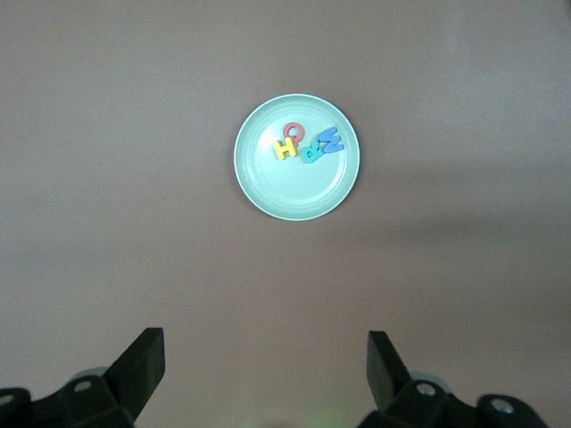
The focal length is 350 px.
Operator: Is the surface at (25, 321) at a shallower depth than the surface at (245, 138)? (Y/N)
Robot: N.
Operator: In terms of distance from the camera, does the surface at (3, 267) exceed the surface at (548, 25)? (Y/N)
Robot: Y.
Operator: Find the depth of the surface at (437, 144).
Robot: Around 560 mm.
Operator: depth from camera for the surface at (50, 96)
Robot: Roughly 569 mm.
